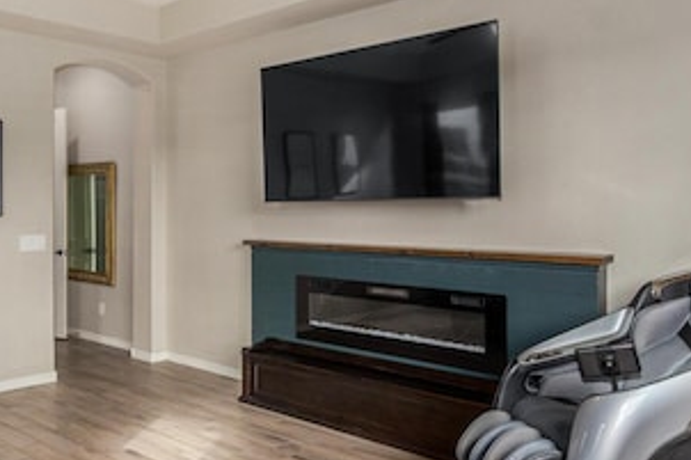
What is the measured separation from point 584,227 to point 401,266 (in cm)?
99

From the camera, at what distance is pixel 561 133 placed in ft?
12.1

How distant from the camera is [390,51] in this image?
394 centimetres

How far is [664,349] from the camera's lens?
3.01 meters

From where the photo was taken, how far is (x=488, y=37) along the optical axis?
360 centimetres

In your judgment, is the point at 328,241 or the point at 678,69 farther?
the point at 328,241

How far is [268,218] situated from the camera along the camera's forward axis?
15.9 ft

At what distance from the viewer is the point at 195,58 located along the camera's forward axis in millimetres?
5232

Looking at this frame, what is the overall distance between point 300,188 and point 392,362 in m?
1.21

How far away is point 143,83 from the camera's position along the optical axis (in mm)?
5321

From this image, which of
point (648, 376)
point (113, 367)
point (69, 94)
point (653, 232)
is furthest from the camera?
point (69, 94)

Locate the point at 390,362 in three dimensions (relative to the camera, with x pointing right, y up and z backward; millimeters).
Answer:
(228, -770, -4167)

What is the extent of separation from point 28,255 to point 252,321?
1.67 meters

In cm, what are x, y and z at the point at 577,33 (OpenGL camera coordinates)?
(111, 98, -361)

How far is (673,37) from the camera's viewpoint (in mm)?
3358

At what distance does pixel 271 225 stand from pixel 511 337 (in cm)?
184

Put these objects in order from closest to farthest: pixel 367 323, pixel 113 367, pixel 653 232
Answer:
pixel 653 232 < pixel 367 323 < pixel 113 367

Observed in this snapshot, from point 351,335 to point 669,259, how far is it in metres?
1.80

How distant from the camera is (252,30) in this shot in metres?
4.69

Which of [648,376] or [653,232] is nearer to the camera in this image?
[648,376]

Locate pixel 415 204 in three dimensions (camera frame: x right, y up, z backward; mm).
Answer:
(382, 155, -4193)

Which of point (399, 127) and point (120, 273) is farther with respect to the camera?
point (120, 273)

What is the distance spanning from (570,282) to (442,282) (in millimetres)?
679
